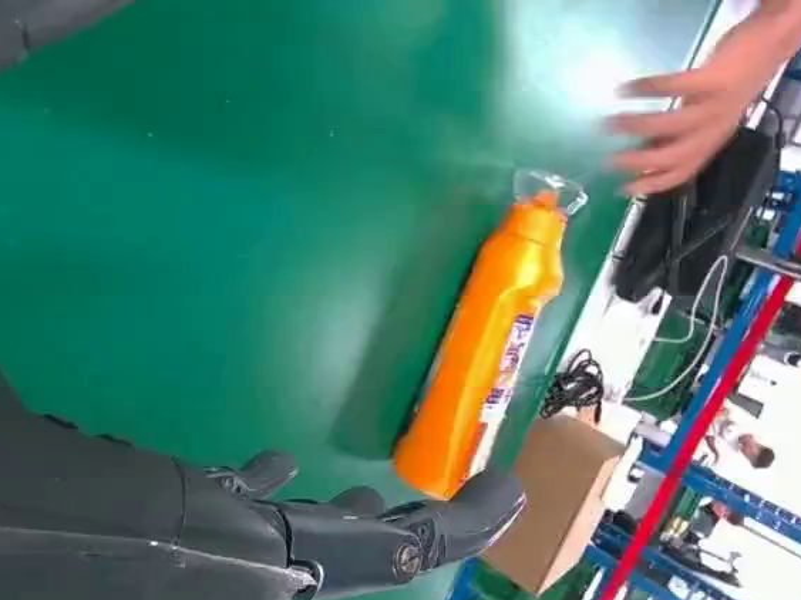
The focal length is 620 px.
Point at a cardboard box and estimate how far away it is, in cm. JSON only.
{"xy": [568, 458], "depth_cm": 86.3}
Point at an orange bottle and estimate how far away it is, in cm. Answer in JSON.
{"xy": [443, 451], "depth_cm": 53.4}
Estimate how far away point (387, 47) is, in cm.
35.9
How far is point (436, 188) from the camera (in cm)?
45.8
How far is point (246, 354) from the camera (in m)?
0.378
